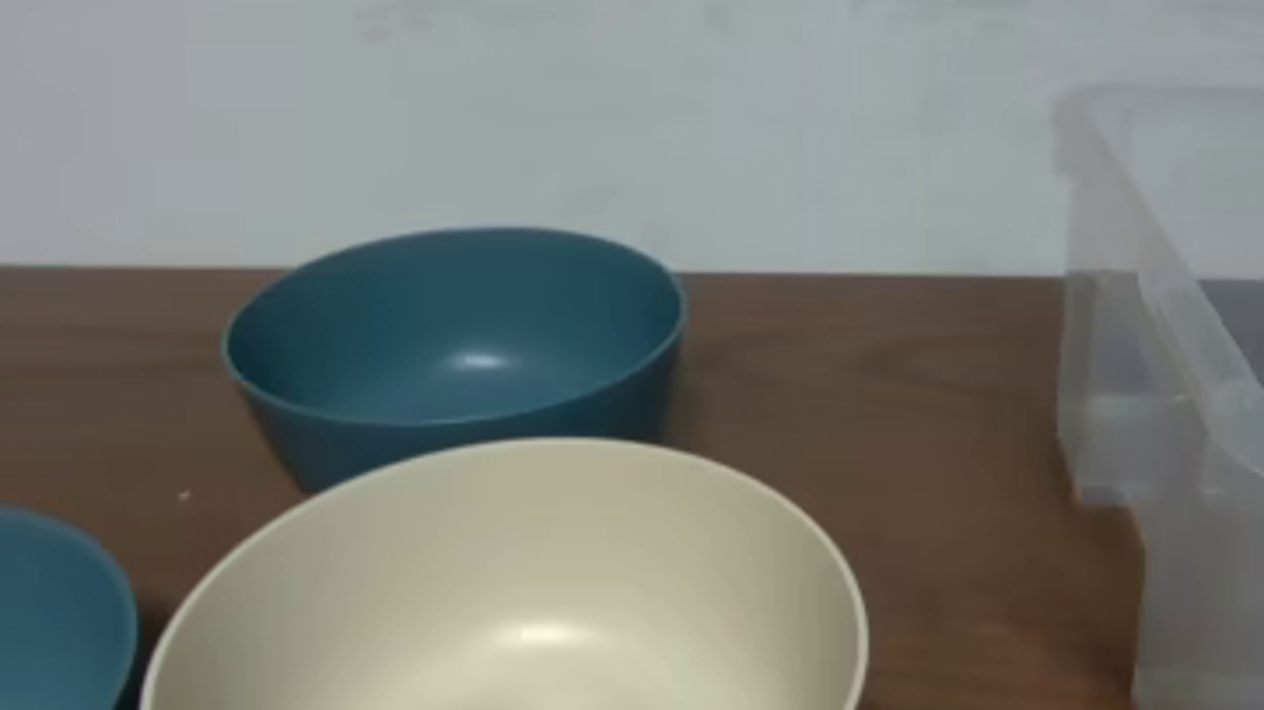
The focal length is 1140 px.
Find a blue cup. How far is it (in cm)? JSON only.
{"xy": [470, 334], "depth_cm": 48.2}
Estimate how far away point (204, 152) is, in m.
0.576
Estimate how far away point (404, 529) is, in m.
0.323
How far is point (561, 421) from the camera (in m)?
0.363
